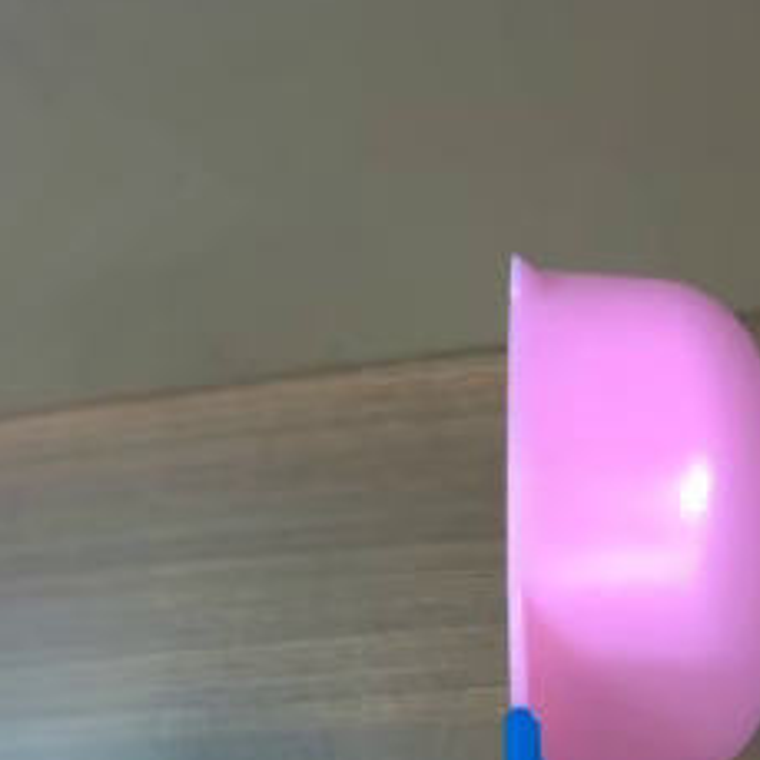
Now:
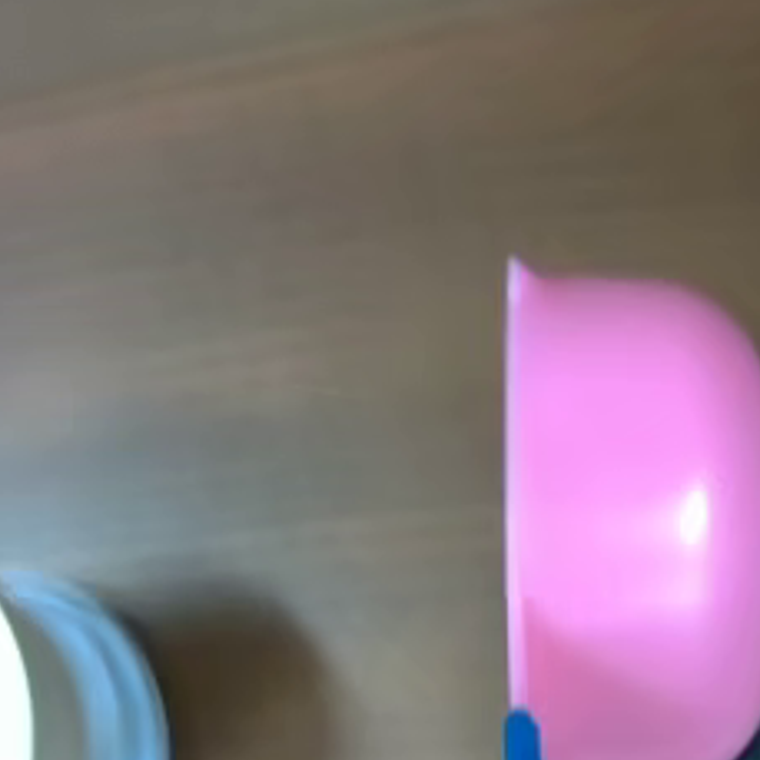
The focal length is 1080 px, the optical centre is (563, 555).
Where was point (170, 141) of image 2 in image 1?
[278, 429]
